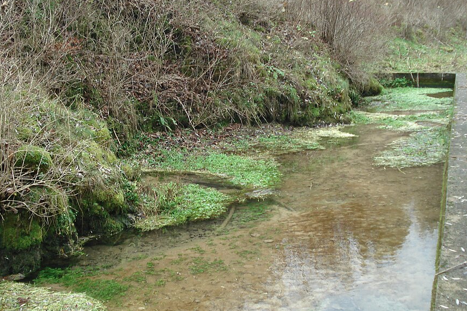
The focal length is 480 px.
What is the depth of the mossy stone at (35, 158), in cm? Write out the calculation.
Edges: (14, 153), (52, 163)
Real span ≈ 38.7 cm
Span in pixels = √((52 - 14)² + (163 - 153)²) = 39 px
Distance = focal length · real span / span in pixels = 480 · 38.7 / 39 = 476.3 cm
